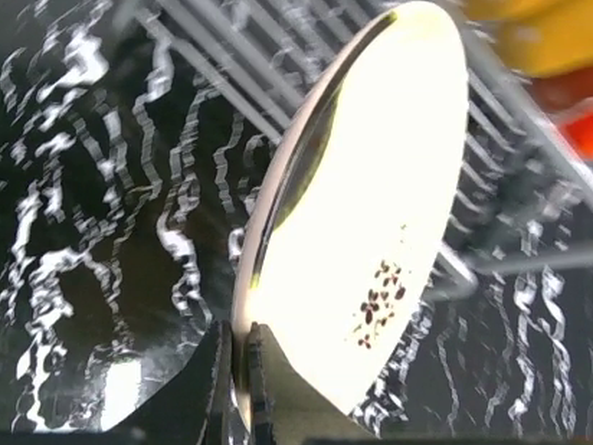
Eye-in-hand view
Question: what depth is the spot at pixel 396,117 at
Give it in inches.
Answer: 7.7in.

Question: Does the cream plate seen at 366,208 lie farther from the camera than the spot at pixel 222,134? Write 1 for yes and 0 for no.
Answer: 0

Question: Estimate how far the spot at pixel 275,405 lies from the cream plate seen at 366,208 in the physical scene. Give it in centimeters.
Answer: 12.9cm.

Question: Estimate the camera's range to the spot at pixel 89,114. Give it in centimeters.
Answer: 37.4cm.

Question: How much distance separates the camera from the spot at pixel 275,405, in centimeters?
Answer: 8.6cm.

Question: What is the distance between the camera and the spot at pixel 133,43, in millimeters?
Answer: 397mm.

